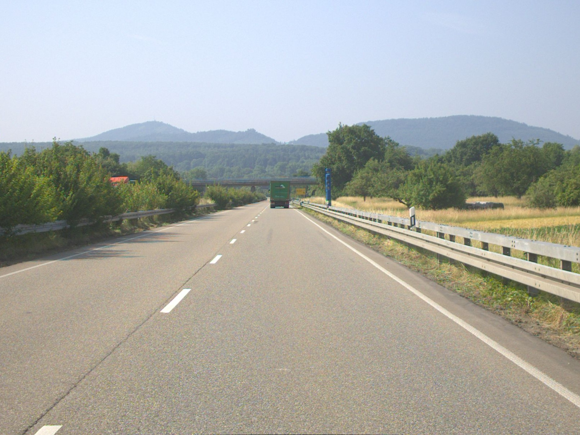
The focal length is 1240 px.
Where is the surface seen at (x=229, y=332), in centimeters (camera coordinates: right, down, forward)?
(-69, 130, 1417)

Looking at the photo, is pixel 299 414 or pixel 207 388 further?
pixel 207 388

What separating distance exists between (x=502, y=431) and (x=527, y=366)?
132 inches

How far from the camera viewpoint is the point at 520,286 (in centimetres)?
1866

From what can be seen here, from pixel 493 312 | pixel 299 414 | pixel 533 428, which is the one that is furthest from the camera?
pixel 493 312

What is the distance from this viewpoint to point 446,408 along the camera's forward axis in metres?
9.18

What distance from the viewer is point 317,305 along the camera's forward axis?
17887mm

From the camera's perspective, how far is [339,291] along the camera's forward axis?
67.0 feet

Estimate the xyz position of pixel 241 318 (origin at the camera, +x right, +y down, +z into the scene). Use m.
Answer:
(-0.61, 1.27, 15.82)

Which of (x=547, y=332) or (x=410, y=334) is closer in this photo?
(x=410, y=334)

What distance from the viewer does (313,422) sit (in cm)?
851

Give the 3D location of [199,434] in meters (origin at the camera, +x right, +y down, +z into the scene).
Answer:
(-0.58, 1.39, 8.02)

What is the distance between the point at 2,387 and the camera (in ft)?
32.4

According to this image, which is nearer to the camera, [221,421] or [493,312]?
[221,421]

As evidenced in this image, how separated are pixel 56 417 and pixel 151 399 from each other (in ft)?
3.10

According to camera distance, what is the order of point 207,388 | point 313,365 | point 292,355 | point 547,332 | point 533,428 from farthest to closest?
point 547,332 → point 292,355 → point 313,365 → point 207,388 → point 533,428

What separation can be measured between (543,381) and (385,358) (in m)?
1.94

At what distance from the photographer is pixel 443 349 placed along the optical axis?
12711mm

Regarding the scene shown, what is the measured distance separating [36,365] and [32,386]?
135 cm

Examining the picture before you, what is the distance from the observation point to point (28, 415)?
8646 mm

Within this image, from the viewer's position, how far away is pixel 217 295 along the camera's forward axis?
19.4m

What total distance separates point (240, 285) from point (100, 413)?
42.0 feet

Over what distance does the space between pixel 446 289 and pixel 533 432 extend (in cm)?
1287
